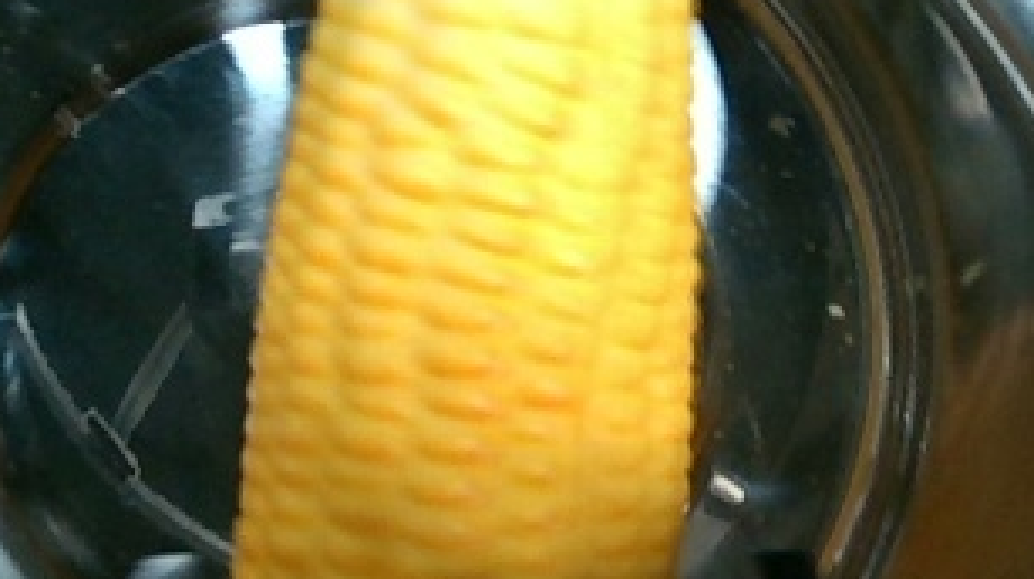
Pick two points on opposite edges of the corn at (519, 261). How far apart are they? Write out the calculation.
Actual size ≈ 4.7 cm
Opposite edges: (266, 243), (699, 275)
Apparent size = sqrt((699 - 266)^2 + (275 - 243)^2) = 434 px
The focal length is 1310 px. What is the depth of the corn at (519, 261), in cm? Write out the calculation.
Distance from the camera = focal length * actual size / apparent size = 1310 * 4.7 / 434 = 14.2 cm
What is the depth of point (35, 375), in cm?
24.5
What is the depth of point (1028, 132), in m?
0.160
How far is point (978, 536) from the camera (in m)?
0.188
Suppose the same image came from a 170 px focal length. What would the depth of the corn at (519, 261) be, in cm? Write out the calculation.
Distance from the camera = focal length * actual size / apparent size = 170 * 4.7 / 434 = 1.8 cm
